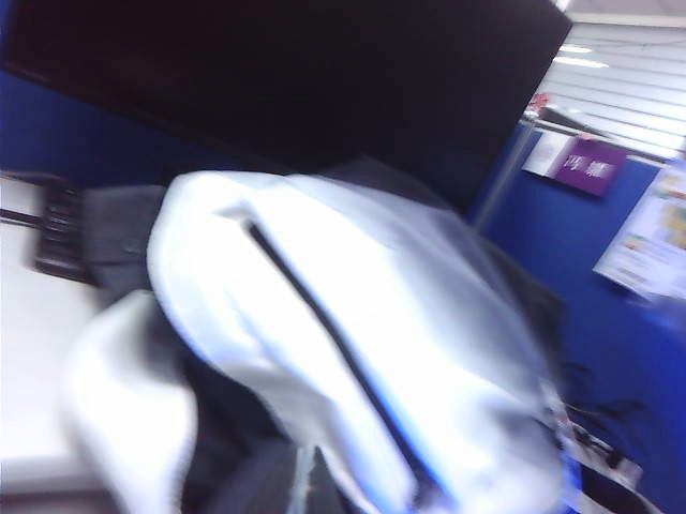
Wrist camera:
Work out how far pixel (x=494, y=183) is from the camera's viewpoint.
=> That's 102.2cm.
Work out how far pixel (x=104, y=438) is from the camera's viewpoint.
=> That's 25.7cm.
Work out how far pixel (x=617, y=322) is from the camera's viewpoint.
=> That's 76.1cm.
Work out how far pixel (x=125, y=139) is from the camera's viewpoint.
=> That's 62.2cm.
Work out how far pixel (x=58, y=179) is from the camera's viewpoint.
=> That's 60.6cm.
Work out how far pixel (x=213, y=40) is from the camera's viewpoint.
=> That's 49.5cm.
